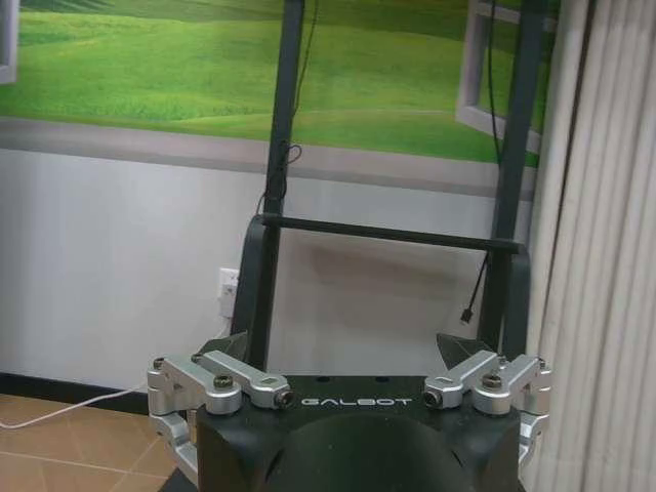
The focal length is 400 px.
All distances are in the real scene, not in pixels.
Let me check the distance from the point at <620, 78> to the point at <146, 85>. 1107 mm
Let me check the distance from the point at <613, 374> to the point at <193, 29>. 1286 mm
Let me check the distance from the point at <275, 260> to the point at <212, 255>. 223 mm
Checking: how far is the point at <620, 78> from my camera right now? 827 mm
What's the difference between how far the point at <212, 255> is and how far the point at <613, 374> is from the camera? 204 mm
